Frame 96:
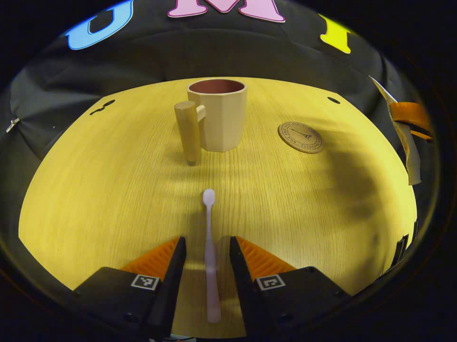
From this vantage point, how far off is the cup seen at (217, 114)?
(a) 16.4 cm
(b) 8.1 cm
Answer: (a)
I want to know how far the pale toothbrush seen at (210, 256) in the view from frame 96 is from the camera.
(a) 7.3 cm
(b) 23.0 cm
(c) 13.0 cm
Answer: (c)
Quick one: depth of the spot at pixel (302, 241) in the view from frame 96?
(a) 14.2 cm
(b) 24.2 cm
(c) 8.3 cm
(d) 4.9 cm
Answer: (a)
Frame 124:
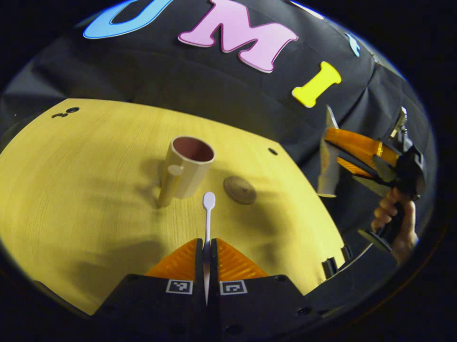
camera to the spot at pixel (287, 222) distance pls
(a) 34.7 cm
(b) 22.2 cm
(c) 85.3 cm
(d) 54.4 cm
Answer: (a)
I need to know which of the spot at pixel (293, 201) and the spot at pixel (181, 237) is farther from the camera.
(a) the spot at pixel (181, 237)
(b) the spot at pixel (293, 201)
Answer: (b)
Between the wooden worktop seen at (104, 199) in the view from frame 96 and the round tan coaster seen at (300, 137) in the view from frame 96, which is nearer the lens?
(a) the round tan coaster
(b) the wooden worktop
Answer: (b)
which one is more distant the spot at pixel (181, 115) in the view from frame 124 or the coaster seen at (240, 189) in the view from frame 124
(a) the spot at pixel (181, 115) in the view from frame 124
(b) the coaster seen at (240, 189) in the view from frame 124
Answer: (a)
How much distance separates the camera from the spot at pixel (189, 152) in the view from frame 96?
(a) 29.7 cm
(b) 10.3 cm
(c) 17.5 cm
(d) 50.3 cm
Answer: (c)
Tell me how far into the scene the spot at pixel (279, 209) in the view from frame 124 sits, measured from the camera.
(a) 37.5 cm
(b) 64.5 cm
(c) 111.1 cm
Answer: (a)
